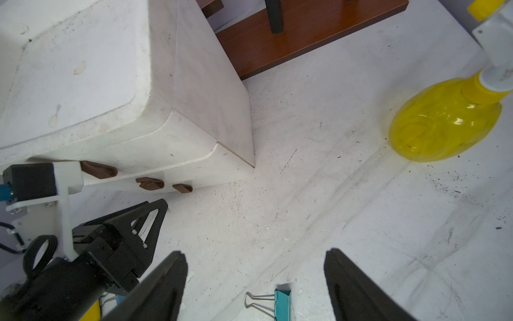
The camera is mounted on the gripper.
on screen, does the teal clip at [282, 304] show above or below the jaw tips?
In the frame, the teal clip at [282, 304] is below the jaw tips.

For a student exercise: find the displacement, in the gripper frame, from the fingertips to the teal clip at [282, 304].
4.4 cm right, 22.7 cm down and 9.2 cm forward from the fingertips.

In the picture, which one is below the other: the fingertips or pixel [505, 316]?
Pixel [505, 316] appears below the fingertips in the picture.

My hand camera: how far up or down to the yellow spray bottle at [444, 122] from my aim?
Move 2.9 cm up.

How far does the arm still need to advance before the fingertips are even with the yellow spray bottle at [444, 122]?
Still 13.9 cm.

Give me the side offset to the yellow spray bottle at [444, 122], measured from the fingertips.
It comes to 21.8 cm right.

